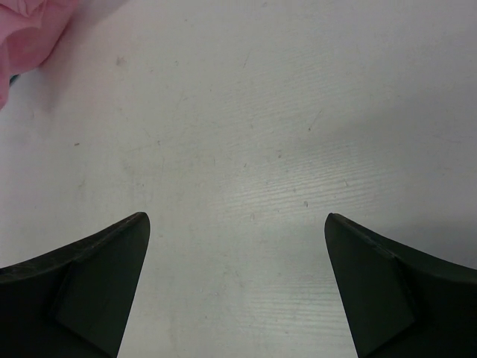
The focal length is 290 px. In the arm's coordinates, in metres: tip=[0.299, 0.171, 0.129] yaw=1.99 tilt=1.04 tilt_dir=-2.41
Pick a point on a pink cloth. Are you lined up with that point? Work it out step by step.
Pink cloth: at (32, 24)
Spot straight below the gripper: (299, 211)
Gap right in the image ≈ -0.337 m
Gap up in the image ≈ 0.242 m
Image right, in the arm's axes = (cos(yaw), sin(yaw)) = (cos(1.99), sin(1.99)) = (-0.407, 0.913)
Image up, in the arm's axes = (-sin(yaw), cos(yaw)) = (-0.913, -0.407)
Move = gap right × image right + gap up × image up = -0.337 × (-0.407, 0.913) + 0.242 × (-0.913, -0.407) = (-0.084, -0.406) m
New position = tip + move = (0.299, 0.171) + (-0.084, -0.406) = (0.215, -0.235) m
Length of the move = √((-0.084)² + (-0.406)²) = 0.415 m
Lined up (within 0.02 m)? 0.415 ≥ 0.02, so no
